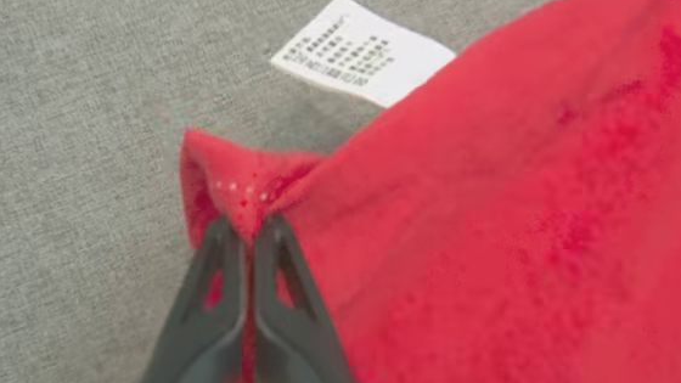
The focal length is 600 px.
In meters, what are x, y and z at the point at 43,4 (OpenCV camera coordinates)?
(-0.088, -0.057, 0.169)

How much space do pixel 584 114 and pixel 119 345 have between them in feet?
0.463

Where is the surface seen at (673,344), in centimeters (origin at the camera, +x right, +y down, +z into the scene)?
(8.9, 4.2, 17.6)

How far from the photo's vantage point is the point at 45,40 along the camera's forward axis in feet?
0.543

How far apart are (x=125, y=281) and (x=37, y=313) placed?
0.94 inches

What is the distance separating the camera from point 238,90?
17.1cm

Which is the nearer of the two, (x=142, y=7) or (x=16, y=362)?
(x=16, y=362)

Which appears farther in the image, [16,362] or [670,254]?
[670,254]

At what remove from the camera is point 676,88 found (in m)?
0.189

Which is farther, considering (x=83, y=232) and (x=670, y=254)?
(x=670, y=254)

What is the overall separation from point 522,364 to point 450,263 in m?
0.032

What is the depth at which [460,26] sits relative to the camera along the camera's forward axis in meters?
0.191

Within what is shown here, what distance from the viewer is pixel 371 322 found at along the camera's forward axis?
6.07 inches

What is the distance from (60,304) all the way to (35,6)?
0.091m

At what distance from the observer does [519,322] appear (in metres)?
0.167

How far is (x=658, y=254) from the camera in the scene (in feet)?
0.599

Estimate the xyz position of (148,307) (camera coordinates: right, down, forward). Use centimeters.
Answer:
(-4.8, 3.0, 14.8)

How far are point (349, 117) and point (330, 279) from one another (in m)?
0.054

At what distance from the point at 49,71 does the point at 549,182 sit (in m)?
0.145

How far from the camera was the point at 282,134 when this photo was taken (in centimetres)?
17.0

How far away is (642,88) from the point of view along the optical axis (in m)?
0.186
